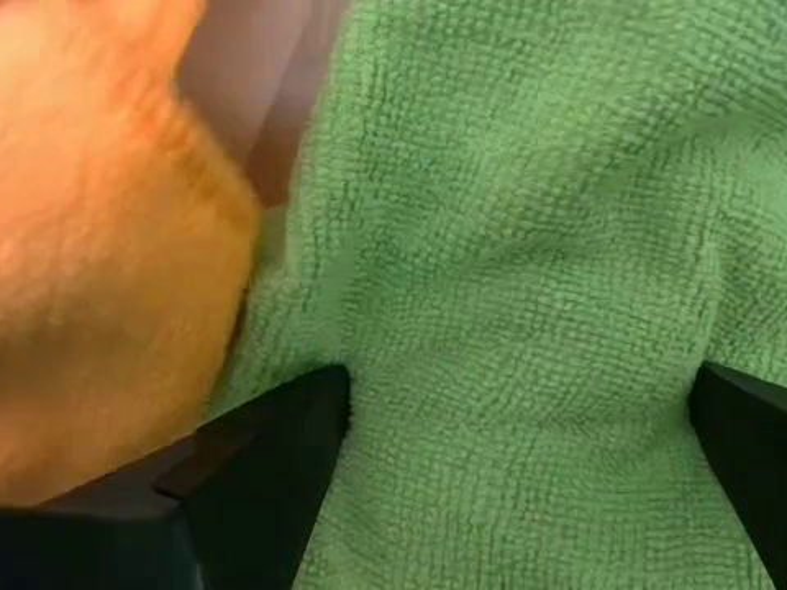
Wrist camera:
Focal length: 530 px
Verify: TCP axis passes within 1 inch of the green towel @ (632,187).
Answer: Nope.
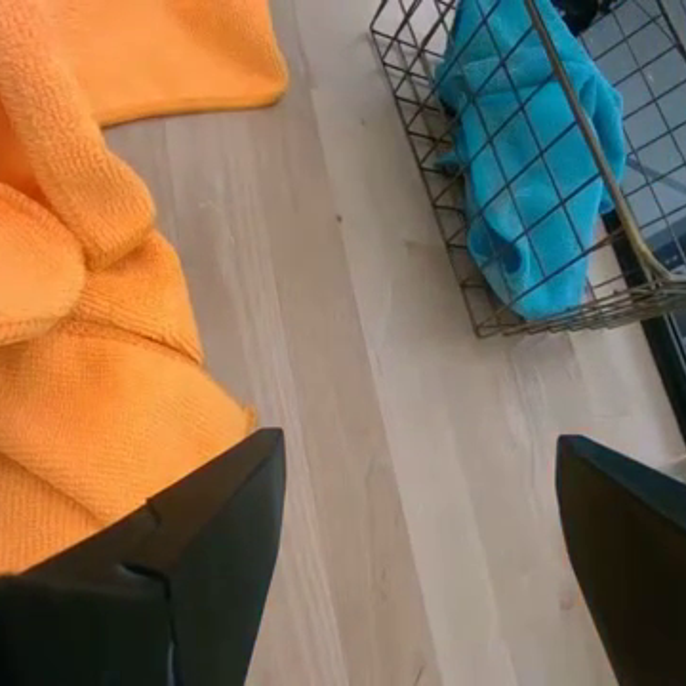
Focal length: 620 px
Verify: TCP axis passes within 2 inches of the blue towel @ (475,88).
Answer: Nope.
